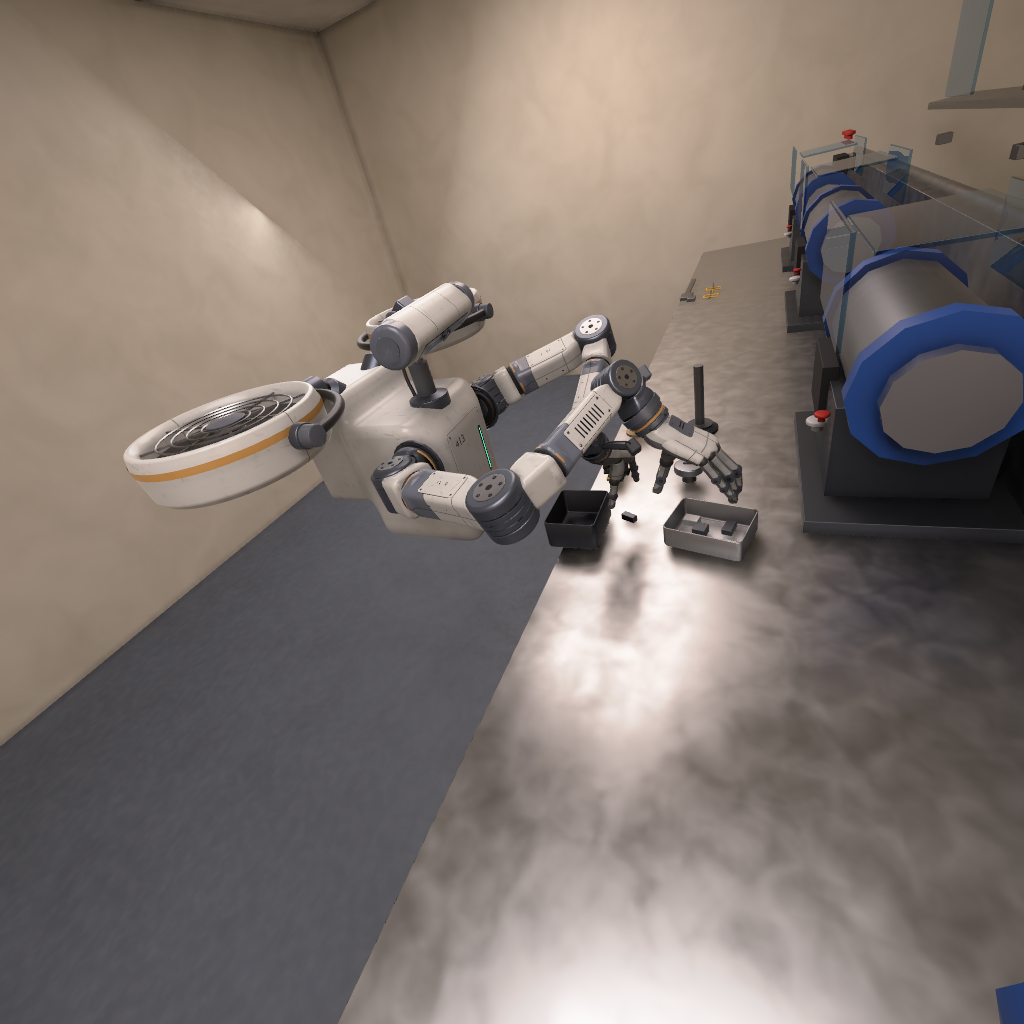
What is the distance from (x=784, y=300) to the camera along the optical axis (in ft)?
7.240

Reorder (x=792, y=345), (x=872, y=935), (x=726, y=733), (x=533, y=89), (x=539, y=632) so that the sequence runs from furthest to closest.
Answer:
(x=533, y=89) > (x=792, y=345) > (x=539, y=632) > (x=726, y=733) > (x=872, y=935)

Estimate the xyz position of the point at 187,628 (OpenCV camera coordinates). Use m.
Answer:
(-1.887, 0.677, 2.835)

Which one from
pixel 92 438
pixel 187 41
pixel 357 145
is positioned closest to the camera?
pixel 92 438

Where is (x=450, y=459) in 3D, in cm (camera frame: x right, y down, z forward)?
(-11.7, -10.0, 93.0)

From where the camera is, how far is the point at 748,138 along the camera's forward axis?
330.3 cm

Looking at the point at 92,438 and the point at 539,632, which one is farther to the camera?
the point at 92,438

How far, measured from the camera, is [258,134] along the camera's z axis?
11.439 ft

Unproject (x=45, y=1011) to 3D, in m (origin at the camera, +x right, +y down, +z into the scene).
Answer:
(-1.367, 1.464, 1.429)

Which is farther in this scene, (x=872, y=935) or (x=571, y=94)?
(x=571, y=94)

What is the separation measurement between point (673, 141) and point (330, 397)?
12.705 ft

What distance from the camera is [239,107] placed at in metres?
3.355

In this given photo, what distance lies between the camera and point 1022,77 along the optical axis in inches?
107.30

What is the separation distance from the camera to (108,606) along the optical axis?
9.109 ft

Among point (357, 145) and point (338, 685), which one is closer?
point (338, 685)

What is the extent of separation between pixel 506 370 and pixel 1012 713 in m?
0.981

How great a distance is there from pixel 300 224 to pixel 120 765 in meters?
3.771

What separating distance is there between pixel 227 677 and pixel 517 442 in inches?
96.40

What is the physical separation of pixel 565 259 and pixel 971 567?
407.5 centimetres

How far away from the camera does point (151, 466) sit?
0.645m

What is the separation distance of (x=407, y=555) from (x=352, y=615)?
493mm

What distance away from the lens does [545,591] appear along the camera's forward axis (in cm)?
102.8

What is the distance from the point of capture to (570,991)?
1.700 ft
